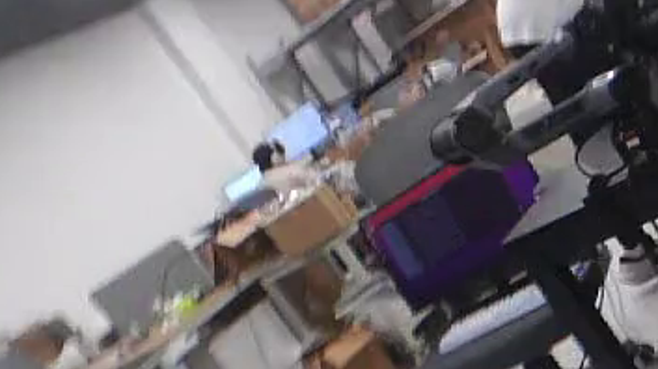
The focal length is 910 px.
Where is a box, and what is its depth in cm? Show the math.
Location: (321, 217)
Opposite edges: (274, 245), (342, 199)
Span in pixels = √((342 - 274)² + (245 - 199)²) = 82 px
Real span ≈ 34.4 cm
Distance from the camera = focal length × real span / span in pixels = 910 × 34.4 / 82 = 381.8 cm
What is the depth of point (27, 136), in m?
4.911
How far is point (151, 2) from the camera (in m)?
5.442
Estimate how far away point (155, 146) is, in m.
5.305
